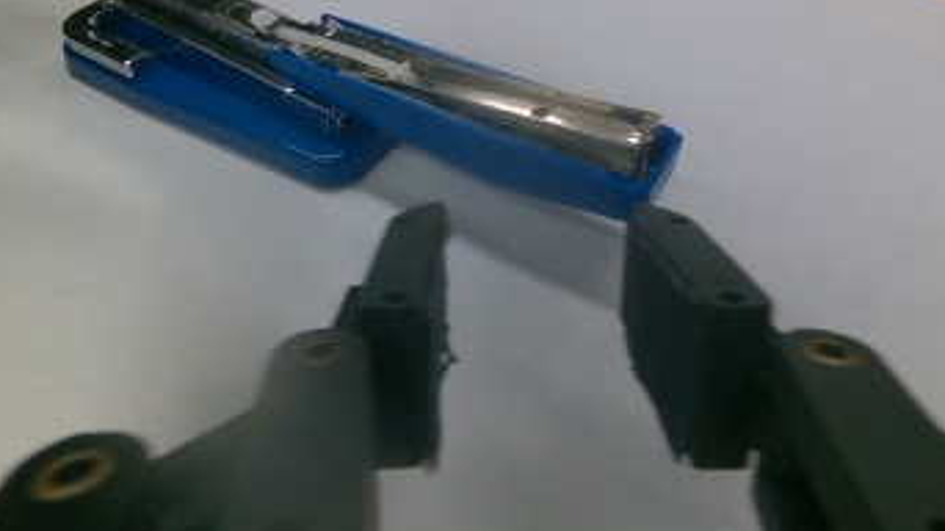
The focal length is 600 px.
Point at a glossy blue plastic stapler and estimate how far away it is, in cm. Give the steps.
Pixel: (305, 95)
Edge pixels: (326, 186), (379, 32)
Span in the image = sqrt((379 - 326)^2 + (186 - 32)^2) = 163 px
True span: about 4.7 cm
Distance from the camera = focal length * true span / span in the image = 600 * 4.7 / 163 = 17.3 cm
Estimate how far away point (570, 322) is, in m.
0.145
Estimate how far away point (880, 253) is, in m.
0.160
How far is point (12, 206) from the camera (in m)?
0.172
